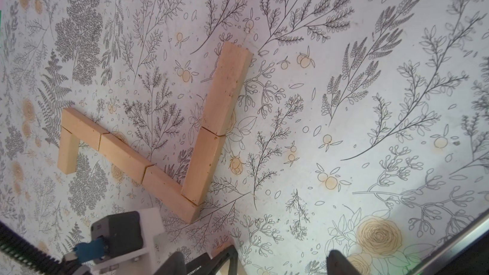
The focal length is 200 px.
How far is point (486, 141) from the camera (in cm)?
16.1
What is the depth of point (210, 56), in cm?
23.2
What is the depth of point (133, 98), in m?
0.282
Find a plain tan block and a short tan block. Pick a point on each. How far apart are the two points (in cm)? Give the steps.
Plain tan block: pixel (235, 58), depth: about 20.7 cm
Short tan block: pixel (116, 150), depth: about 29.1 cm
Offset across the image: about 20.1 cm
Depth offset = 29.1 - 20.7 = 8.4 cm
Total distance = sqrt(offset across the image^2 + depth offset^2) = sqrt(20.1^2 + 8.4^2) = 21.8 cm
